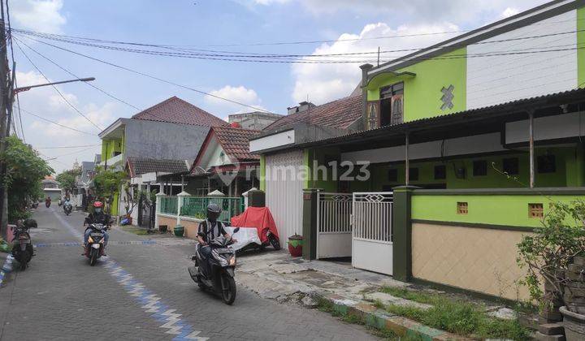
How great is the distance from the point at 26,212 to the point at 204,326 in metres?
12.4

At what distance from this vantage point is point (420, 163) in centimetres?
1165

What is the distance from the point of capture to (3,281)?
8164mm

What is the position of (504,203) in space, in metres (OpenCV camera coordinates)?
(3.20, 0.50, 6.34)

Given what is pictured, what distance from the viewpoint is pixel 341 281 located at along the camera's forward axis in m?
8.22

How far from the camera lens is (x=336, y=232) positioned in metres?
10.7

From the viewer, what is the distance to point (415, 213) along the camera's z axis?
797 centimetres

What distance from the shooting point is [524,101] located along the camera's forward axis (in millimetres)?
6102

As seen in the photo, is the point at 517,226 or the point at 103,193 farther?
the point at 103,193

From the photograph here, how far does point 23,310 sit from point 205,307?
2.58 meters

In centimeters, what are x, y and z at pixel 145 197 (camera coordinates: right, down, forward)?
(-849, 157, 2425)

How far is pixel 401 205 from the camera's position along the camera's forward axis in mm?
8117

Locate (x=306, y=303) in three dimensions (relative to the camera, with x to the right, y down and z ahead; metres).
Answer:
(0.23, 2.18, 6.92)

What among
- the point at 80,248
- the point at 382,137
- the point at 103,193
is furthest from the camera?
the point at 103,193

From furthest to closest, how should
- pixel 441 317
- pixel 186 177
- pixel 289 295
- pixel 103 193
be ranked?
pixel 103 193, pixel 186 177, pixel 289 295, pixel 441 317

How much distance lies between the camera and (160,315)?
5945mm

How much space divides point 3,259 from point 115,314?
6.06 meters

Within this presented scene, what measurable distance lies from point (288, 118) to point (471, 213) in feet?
47.1

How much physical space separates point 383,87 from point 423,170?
3924 mm

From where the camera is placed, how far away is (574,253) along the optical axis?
14.3 ft

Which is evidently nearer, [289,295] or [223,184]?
[289,295]

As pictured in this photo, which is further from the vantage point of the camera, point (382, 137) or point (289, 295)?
point (382, 137)

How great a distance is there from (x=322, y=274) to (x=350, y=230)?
7.20 feet
